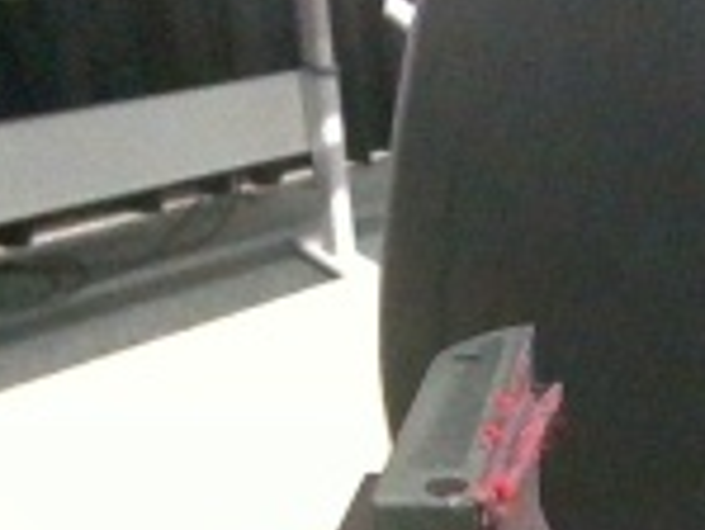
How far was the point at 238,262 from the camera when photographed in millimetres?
2242

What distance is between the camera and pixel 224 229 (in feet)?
7.876

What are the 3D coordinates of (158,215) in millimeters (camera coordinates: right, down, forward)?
(-407, -102, 2465)

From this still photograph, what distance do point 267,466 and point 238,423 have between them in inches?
1.64

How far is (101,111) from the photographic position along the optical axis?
185.4cm

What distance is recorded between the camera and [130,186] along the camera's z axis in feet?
6.304

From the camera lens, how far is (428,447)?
0.272 ft

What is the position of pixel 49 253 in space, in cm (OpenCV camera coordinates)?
(-59.2, -1.4, 230.8)

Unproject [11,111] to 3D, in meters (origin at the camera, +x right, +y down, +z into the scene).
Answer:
(-0.586, -0.266, 2.079)

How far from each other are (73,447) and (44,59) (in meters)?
1.683

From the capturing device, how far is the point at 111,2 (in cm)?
210.3

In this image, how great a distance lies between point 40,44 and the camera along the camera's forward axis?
2064 millimetres

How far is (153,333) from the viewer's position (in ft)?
6.489

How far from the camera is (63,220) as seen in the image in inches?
92.43
